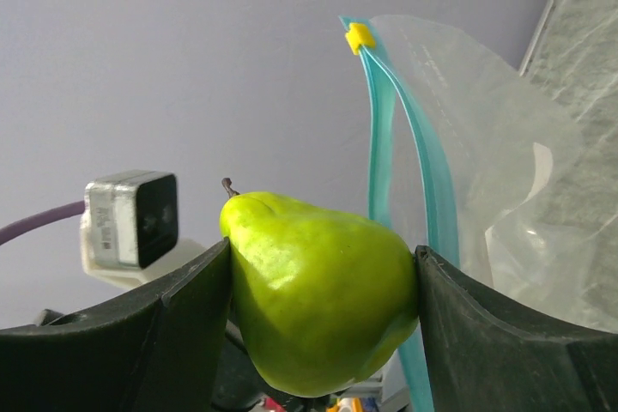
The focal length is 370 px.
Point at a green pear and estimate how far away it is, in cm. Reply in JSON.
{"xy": [318, 292], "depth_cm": 11.3}
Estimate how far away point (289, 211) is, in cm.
13.4
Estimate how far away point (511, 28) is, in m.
0.47
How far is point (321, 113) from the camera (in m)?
0.48
